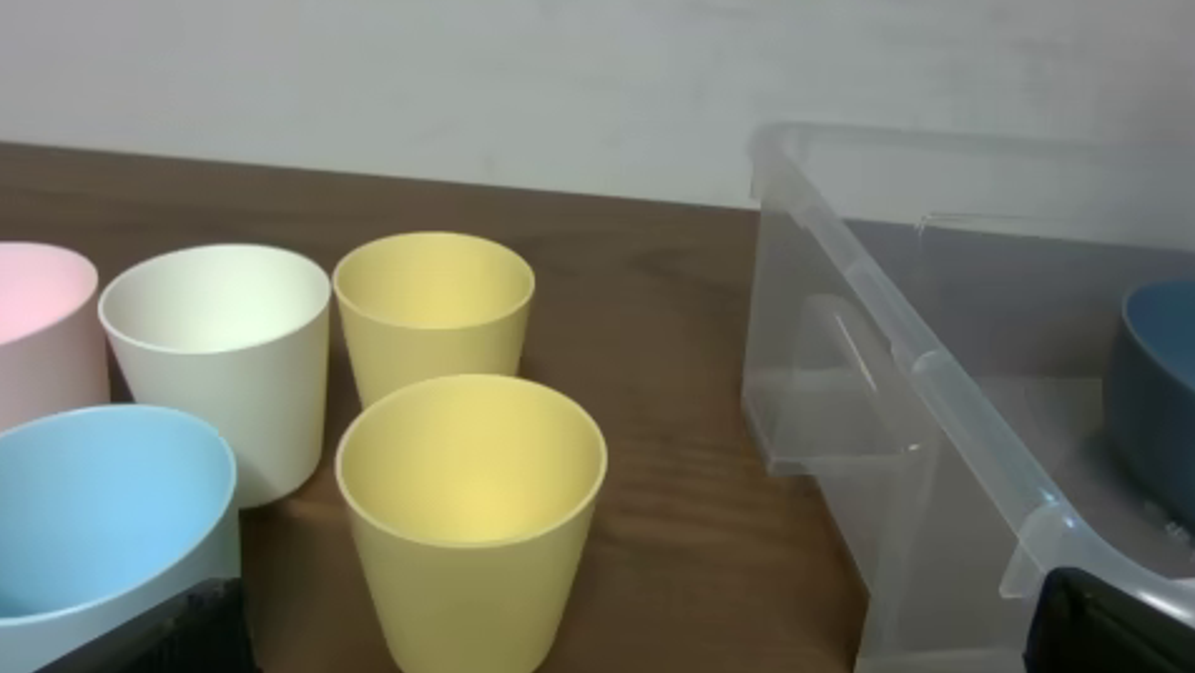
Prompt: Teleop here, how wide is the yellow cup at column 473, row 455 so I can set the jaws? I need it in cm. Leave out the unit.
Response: 6.9

